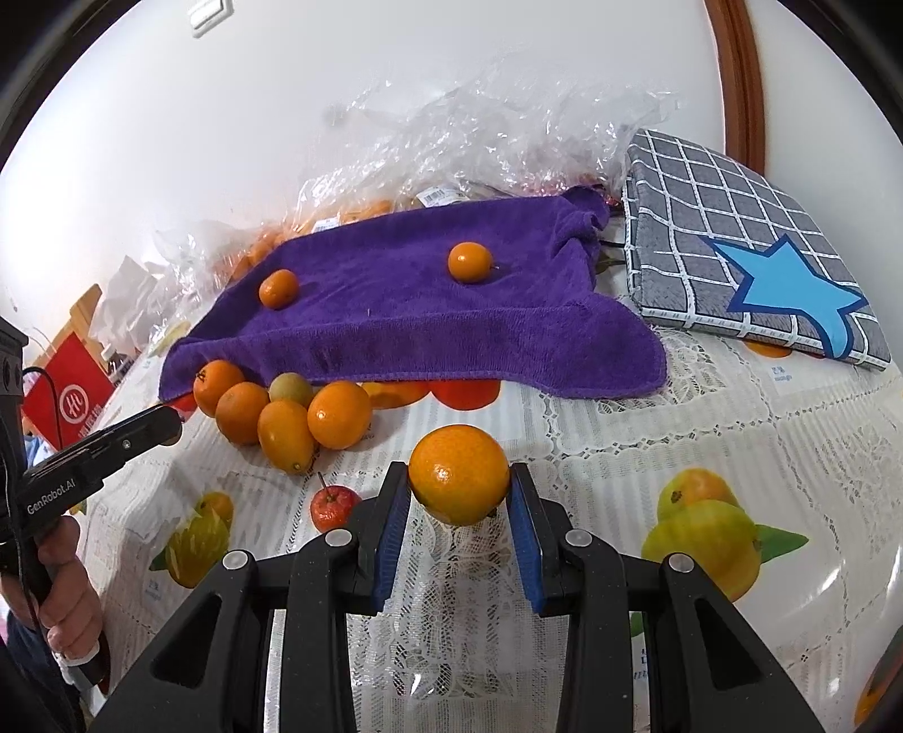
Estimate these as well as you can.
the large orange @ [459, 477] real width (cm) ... 3.0
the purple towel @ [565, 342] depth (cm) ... 15.6
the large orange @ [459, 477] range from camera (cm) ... 10.0
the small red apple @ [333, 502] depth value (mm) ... 130
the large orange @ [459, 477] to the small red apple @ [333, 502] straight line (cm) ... 6.3
